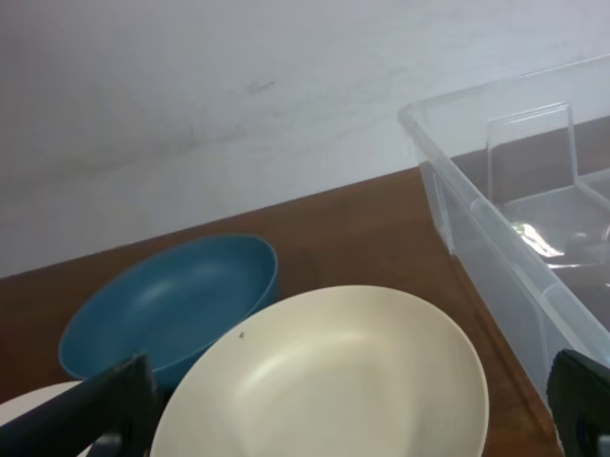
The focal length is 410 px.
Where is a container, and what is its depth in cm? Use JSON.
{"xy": [591, 156], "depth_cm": 46.7}
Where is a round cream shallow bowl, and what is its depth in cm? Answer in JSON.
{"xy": [343, 376], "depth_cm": 31.4}
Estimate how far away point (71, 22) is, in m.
0.478
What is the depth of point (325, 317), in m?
0.332
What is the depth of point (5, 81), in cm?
49.7
